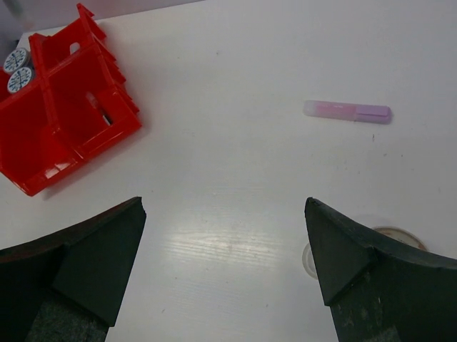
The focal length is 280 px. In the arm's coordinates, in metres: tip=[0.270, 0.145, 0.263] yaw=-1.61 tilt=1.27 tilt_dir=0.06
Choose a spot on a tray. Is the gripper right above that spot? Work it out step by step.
Tray: at (65, 121)
Spot straight below the gripper: (288, 251)
Error right in the picture ≈ -0.357 m
Error up in the picture ≈ 0.215 m
Picture right, in the arm's axes = (cos(yaw), sin(yaw)) = (cos(-1.61), sin(-1.61)) = (-0.039, -0.999)
Picture up, in the arm's axes = (-sin(yaw), cos(yaw)) = (0.999, -0.039)
Move = error right × picture right + error up × picture up = -0.357 × (-0.039, -0.999) + 0.215 × (0.999, -0.039) = (0.229, 0.348) m
Goal = tip + move = (0.270, 0.145) + (0.229, 0.348) = (0.499, 0.493) m
Length of the move = √(0.229² + 0.348²) = 0.417 m
Lined up (within 0.02 m)? 0.417 ≥ 0.02, so no
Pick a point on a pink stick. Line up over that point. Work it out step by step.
Pink stick: at (348, 111)
Spot straight below the gripper: (288, 251)
Error right in the picture ≈ 0.098 m
Error up in the picture ≈ 0.189 m
Picture right, in the arm's axes = (cos(yaw), sin(yaw)) = (cos(-1.61), sin(-1.61)) = (-0.039, -0.999)
Picture up, in the arm's axes = (-sin(yaw), cos(yaw)) = (0.999, -0.039)
Move = error right × picture right + error up × picture up = 0.098 × (-0.039, -0.999) + 0.189 × (0.999, -0.039) = (0.185, -0.105) m
Goal = tip + move = (0.270, 0.145) + (0.185, -0.105) = (0.455, 0.040) m
Length of the move = √(0.185² + (-0.105)²) = 0.213 m
Already lined up (within 0.02 m)? 0.213 ≥ 0.02, so no
